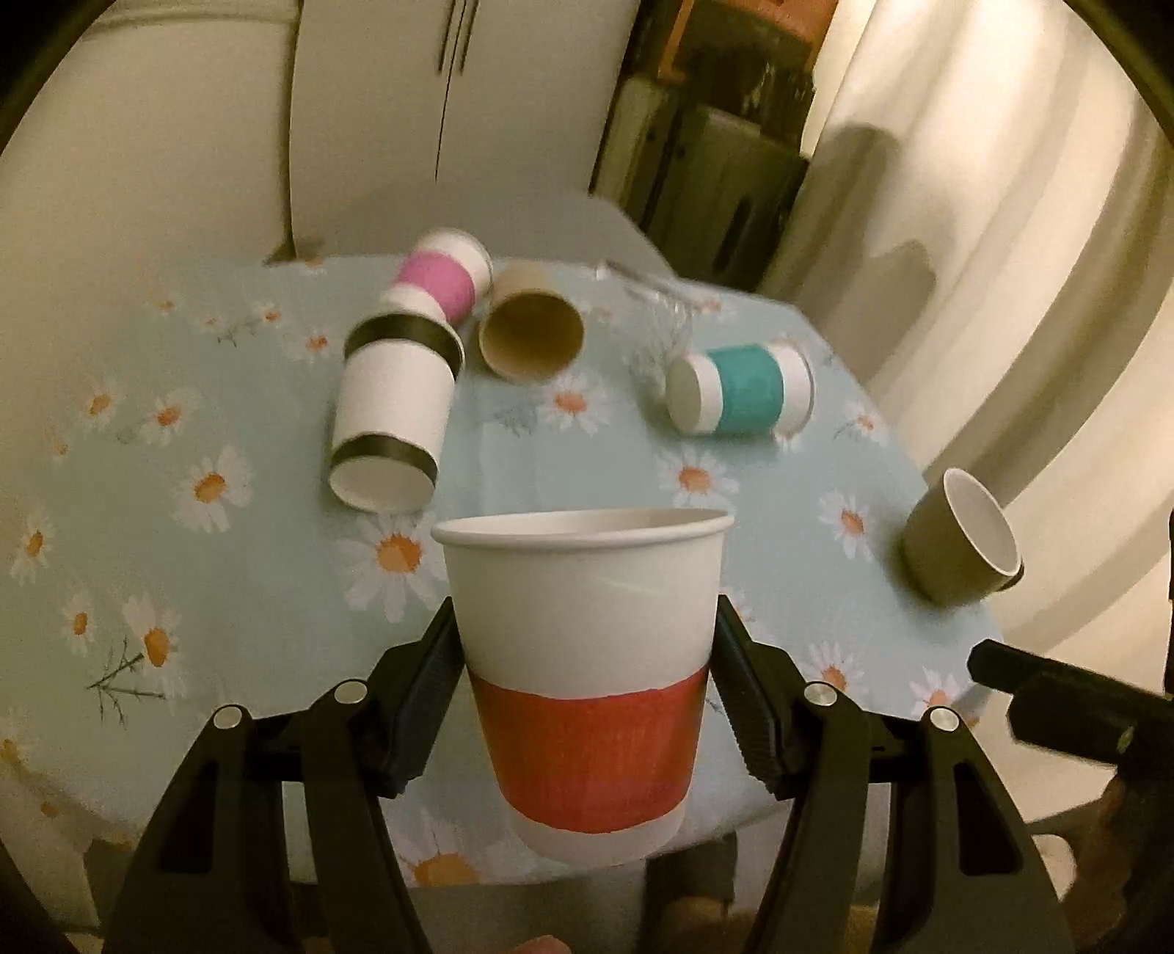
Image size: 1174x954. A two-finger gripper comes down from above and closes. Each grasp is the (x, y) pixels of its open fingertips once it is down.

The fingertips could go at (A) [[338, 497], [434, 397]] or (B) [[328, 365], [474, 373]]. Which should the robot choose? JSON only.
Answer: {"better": "B", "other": "finger_hits_object"}

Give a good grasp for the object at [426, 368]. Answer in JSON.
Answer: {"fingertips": [[321, 412], [469, 411]]}

